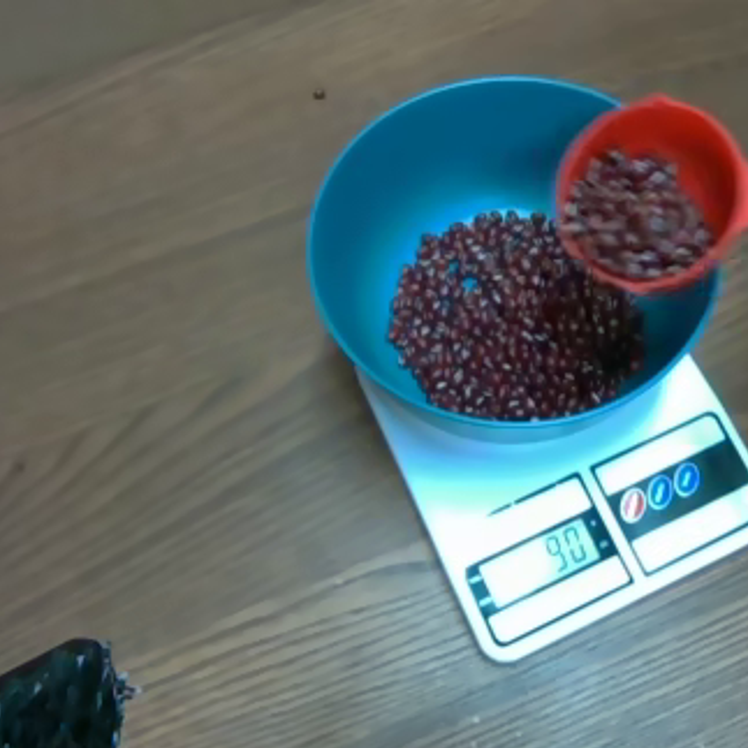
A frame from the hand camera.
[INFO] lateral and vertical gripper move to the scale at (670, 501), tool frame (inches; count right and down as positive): (3, 5)
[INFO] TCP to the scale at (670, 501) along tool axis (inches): 9
